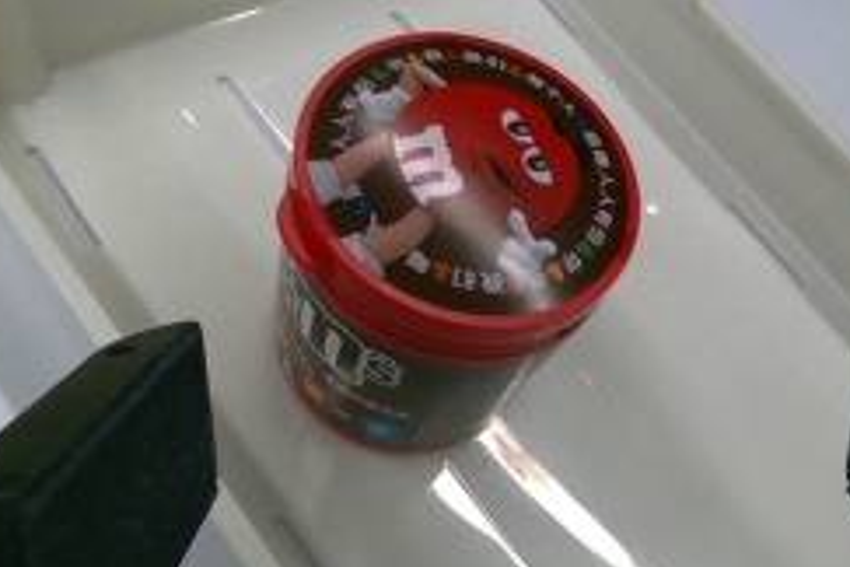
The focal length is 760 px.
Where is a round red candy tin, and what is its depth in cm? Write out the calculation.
Pixel: (463, 197)
Edge pixels: (302, 115), (550, 348)
Size in pixels = √((550 - 302)² + (348 - 115)²) = 340 px
Real size ≈ 5.9 cm
Distance = focal length · real size / size in pixels = 760 · 5.9 / 340 = 13.2 cm
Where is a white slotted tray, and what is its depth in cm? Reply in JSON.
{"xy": [620, 561], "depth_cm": 19.2}
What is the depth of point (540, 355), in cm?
14.2
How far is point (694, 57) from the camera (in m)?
0.25
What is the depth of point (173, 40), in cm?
22.4
